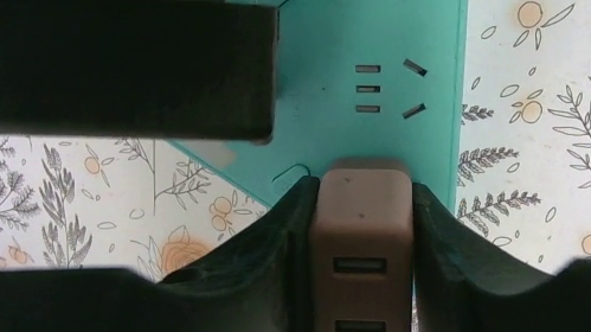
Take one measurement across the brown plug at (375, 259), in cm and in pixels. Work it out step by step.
Physical span ≈ 2.4 cm
Edge pixels: (312, 259), (411, 259)
Apparent span = 411 − 312 = 99 px
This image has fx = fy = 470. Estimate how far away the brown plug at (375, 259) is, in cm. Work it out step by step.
Depth = focal length × physical span ÷ apparent span = 470 × 2.4 ÷ 99 = 11.4 cm
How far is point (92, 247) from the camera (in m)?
0.258
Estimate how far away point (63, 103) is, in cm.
6.5
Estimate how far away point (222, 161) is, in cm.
15.6
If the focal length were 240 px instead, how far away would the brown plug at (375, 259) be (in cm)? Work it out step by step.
Depth = focal length × physical span ÷ apparent span = 240 × 2.4 ÷ 99 = 5.8 cm
